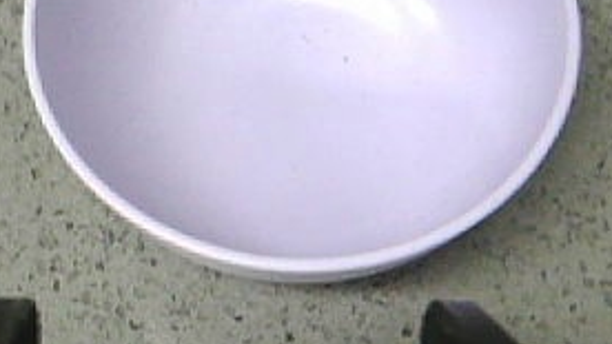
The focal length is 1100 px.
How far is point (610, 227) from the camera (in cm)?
29.8
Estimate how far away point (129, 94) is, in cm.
29.4
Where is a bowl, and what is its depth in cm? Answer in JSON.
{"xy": [302, 18], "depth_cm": 31.7}
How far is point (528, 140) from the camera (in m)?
0.251
